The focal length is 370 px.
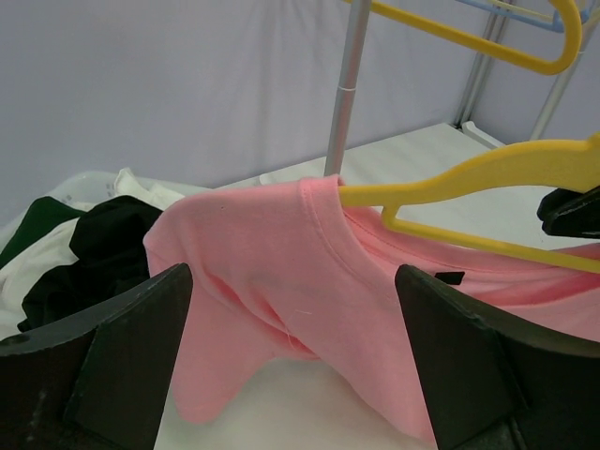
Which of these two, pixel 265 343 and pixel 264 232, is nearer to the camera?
pixel 264 232

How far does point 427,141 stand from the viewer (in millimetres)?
880

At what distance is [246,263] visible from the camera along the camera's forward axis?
21.9 cm

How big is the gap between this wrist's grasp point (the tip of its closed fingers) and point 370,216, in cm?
7.6

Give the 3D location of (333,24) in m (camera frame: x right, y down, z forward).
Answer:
(0.056, -0.357, 0.636)

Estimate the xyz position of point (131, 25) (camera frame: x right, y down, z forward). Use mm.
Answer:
(-229, -274, 488)

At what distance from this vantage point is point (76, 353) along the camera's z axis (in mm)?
72

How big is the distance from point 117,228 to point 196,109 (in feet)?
0.951

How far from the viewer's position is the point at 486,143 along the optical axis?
88.7 centimetres

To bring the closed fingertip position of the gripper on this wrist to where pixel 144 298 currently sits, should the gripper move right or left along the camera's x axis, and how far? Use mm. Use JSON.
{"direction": "left", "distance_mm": 43}

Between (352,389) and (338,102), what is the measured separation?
35.5cm

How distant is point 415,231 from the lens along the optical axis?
203mm

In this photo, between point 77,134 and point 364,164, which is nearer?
point 77,134

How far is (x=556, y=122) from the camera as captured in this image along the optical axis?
78.1cm

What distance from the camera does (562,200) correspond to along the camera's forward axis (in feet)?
0.579

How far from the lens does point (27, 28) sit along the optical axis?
438mm

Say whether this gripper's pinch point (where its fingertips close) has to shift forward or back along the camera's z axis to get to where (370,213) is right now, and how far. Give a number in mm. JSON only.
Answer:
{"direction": "forward", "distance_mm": 58}

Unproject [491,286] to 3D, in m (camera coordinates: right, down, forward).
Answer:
(0.112, 0.034, 0.214)

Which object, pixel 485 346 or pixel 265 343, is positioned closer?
pixel 485 346

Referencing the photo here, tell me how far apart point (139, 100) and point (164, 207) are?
0.613 feet

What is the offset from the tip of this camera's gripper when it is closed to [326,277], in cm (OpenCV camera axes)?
(1.7, 1.0, 6.6)

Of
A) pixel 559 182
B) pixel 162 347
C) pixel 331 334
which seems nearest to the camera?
pixel 162 347

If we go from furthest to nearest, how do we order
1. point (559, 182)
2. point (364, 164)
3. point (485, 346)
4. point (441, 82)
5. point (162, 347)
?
point (441, 82), point (364, 164), point (559, 182), point (162, 347), point (485, 346)

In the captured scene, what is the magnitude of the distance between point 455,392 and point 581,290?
0.163 metres

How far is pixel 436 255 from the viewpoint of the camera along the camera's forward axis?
0.701 feet

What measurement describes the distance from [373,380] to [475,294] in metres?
0.117

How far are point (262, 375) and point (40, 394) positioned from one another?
0.409 m
